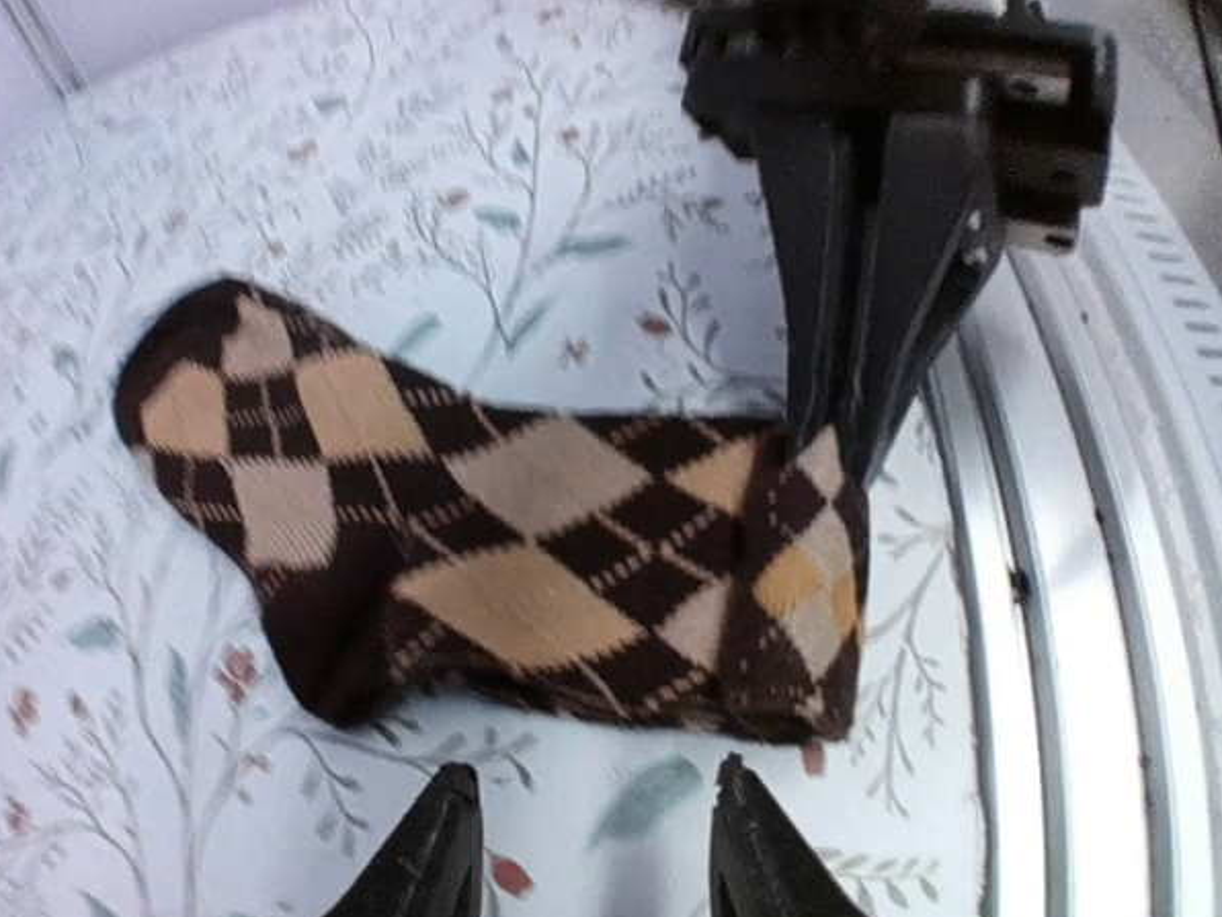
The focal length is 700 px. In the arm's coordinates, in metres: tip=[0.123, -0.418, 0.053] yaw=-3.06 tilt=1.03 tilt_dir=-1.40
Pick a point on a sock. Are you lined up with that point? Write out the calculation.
Sock: at (632, 569)
Going straight down, the gripper lands at: (628, 817)
Offset right in the picture ~ 0.002 m
Offset up in the picture ~ 0.055 m
Picture right, in the arm's axes = (cos(yaw), sin(yaw)) = (cos(-3.06), sin(-3.06)) = (-0.997, -0.082)
Picture up, in the arm's axes = (-sin(yaw), cos(yaw)) = (0.082, -0.997)
Move = offset right * picture right + offset up * picture up = 0.002 * (-0.997, -0.082) + 0.055 * (0.082, -0.997) = (0.003, -0.055) m
Target = tip + move = (0.123, -0.418) + (0.003, -0.055) = (0.126, -0.473) m
Distance to move = sqrt(0.003**2 + (-0.055)**2) = 0.055 m
Lined up (within 0.02 m)? 0.055 >= 0.02, so no
